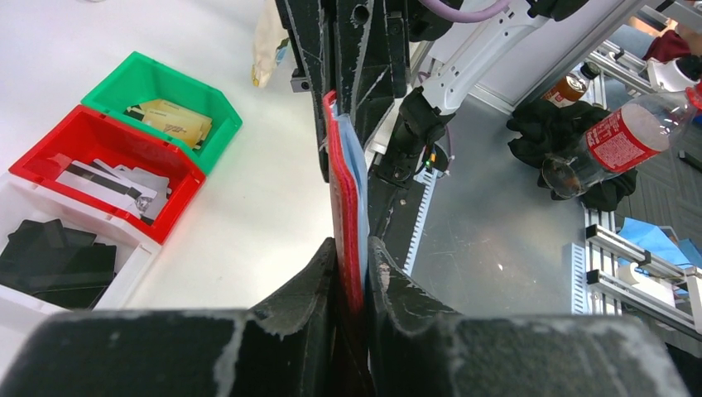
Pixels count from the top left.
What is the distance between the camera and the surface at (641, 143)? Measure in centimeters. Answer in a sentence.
The surface at (641, 143) sits 61.4 centimeters from the camera.
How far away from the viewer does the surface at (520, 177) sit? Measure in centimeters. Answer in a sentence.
The estimated depth of the surface at (520, 177) from the camera is 80.7 centimeters.
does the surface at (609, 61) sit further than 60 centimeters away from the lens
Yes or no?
yes
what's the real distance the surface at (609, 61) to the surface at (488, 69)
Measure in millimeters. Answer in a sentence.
In the real scene, the surface at (609, 61) and the surface at (488, 69) are separated by 960 millimeters, point to point.
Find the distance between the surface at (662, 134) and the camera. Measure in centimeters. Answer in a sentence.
Seen from the camera, the surface at (662, 134) lies at a depth of 61.8 centimeters.
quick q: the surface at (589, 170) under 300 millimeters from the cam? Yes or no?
no
